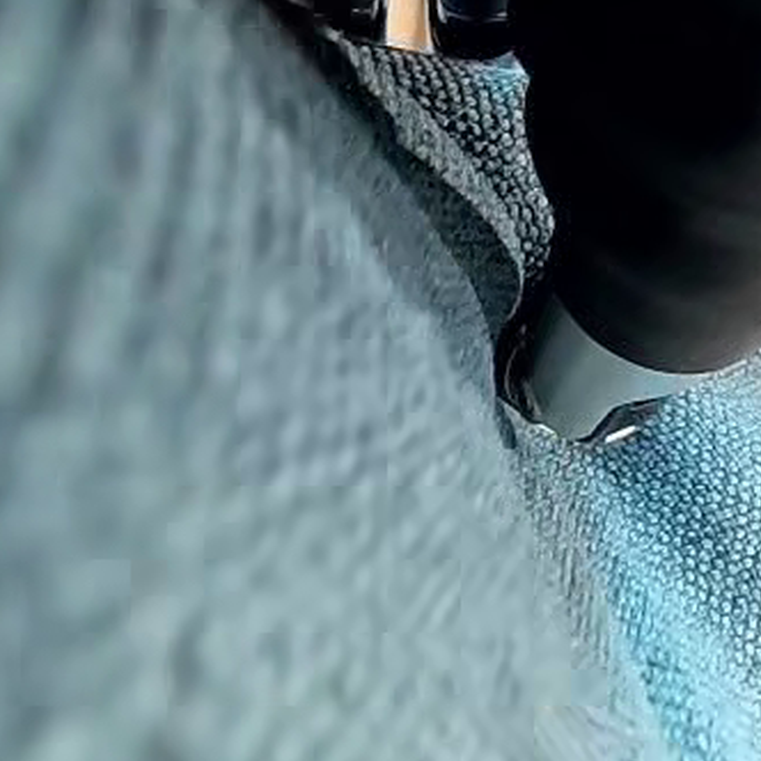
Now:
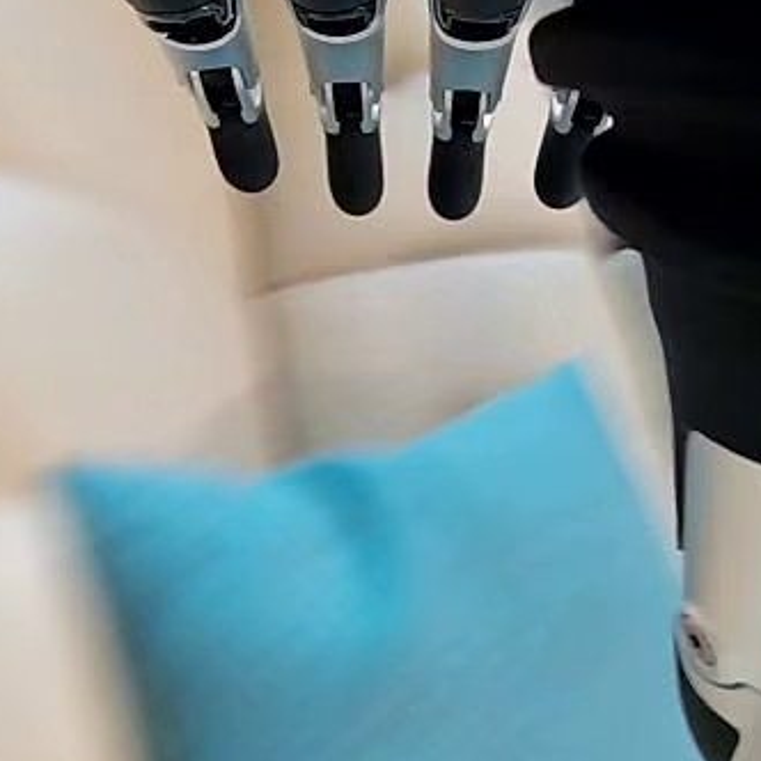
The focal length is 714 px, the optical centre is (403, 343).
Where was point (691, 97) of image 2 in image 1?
on the gripper
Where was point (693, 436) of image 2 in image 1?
on the gripper
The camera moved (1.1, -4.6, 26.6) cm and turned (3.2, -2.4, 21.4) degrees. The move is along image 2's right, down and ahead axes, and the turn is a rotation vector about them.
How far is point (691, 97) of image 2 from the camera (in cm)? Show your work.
In image 1: it moves with the camera, so can't triangulate
Depth by eye ≈ 5.3 cm
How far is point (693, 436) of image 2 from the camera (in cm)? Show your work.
In image 1: it moves with the camera, so can't triangulate
Depth by eye ≈ 6.7 cm
